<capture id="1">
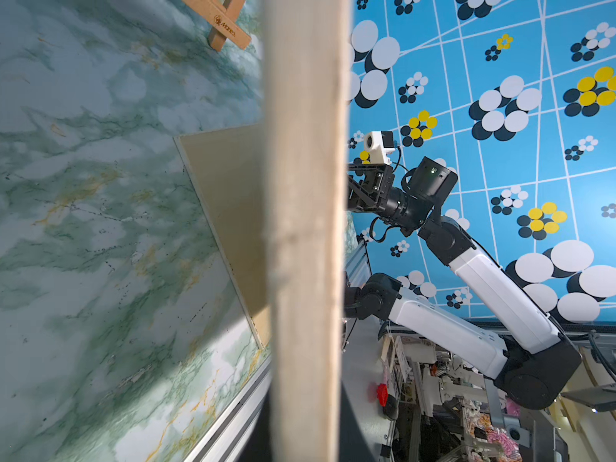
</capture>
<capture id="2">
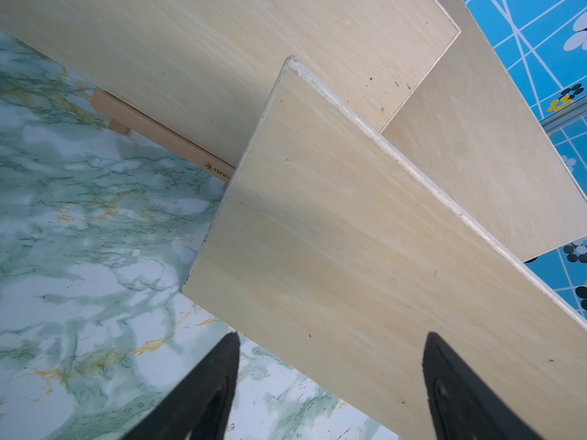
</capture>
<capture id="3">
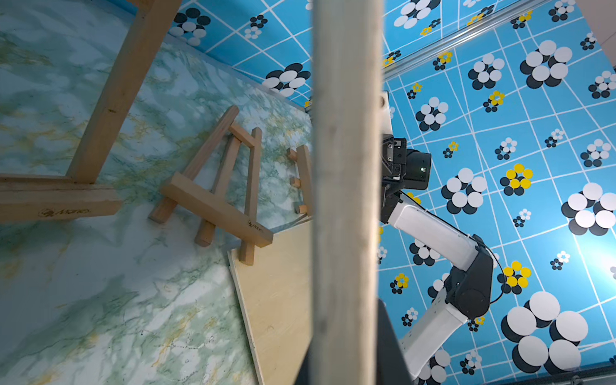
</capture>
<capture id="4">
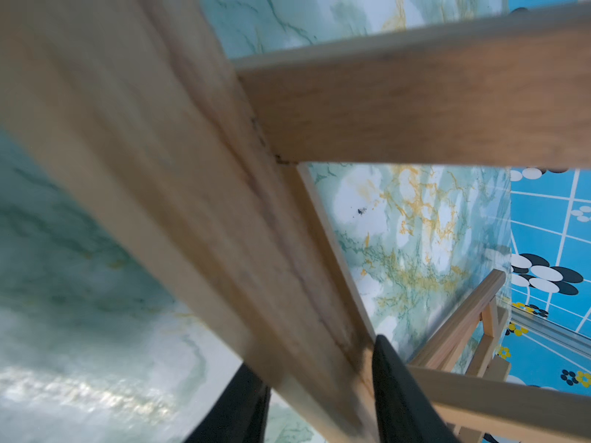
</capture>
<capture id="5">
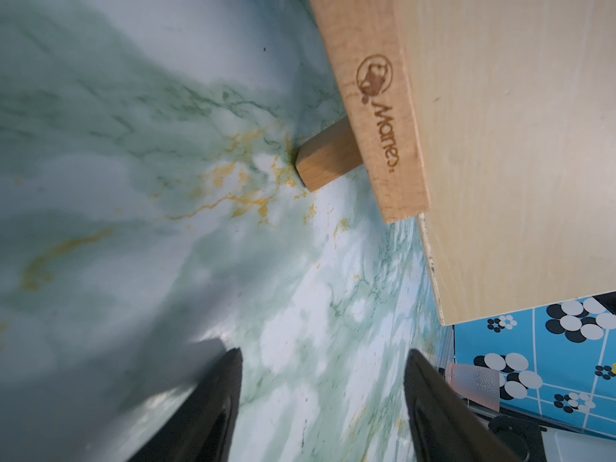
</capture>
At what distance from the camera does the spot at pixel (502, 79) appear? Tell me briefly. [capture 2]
Estimated at 335 mm.

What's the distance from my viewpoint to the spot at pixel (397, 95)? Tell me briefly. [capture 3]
About 945 mm from the camera.

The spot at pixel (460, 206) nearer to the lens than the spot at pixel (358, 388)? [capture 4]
nope

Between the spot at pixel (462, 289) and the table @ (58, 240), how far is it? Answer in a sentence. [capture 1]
I'd say 901 mm.

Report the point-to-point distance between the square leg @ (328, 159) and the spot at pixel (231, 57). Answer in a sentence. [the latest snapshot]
The distance is about 53 mm.

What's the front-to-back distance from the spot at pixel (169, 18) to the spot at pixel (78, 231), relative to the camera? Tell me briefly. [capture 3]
Around 95 mm deeper.

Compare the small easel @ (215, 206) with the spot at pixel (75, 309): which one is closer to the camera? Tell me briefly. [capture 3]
The spot at pixel (75, 309), I think.

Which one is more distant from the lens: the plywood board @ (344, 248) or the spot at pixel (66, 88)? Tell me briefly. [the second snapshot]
Looks like the spot at pixel (66, 88).

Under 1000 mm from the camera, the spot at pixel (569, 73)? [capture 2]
yep

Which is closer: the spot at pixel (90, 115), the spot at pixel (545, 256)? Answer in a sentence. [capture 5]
That's the spot at pixel (90, 115).

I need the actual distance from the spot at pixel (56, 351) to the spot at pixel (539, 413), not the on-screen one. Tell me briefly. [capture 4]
Roughly 167 mm in a straight line.

